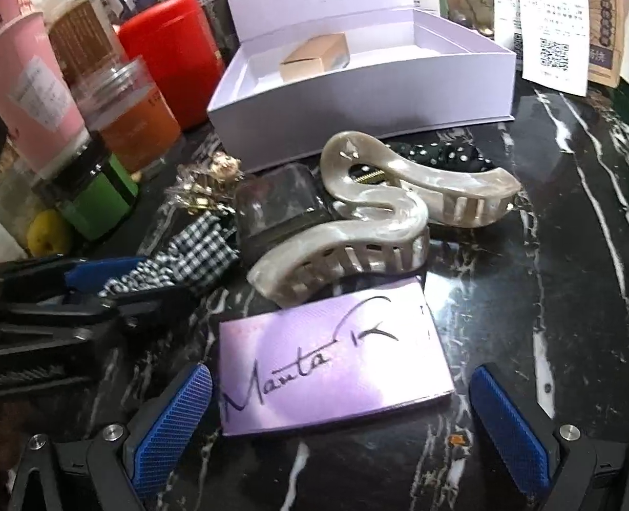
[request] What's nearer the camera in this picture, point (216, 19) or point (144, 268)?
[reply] Point (144, 268).
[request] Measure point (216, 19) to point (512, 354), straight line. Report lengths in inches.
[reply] 17.8 in.
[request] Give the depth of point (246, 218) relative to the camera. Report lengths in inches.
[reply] 5.6 in.
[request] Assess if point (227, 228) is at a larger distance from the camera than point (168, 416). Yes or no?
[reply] Yes.
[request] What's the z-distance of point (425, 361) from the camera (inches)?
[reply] 3.9 in.
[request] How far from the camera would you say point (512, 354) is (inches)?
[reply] 4.2 in.
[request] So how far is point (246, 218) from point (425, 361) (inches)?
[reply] 3.8 in.
